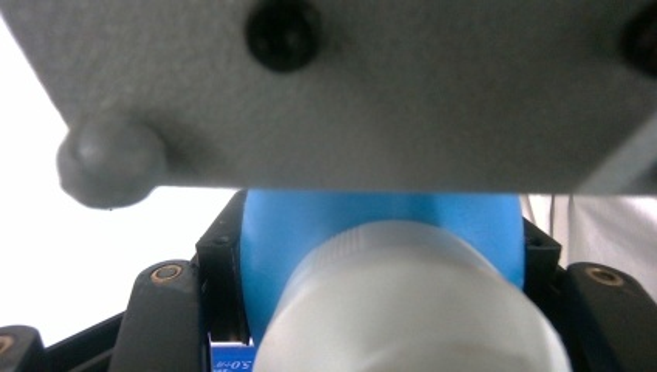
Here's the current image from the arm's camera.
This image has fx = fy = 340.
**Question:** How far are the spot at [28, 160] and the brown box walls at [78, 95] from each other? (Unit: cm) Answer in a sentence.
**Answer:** I can't spot any brown box walls.

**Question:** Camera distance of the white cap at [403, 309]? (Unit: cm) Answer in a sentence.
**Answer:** In camera coordinates, the white cap at [403, 309] has a depth of 4.5 centimeters.

